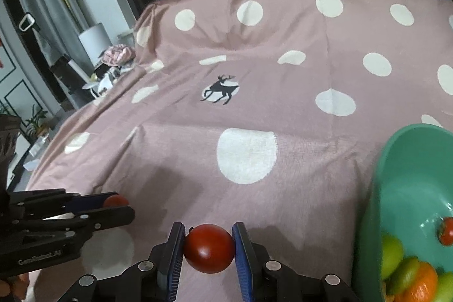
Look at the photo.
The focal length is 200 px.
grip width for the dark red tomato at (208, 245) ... 28 millimetres
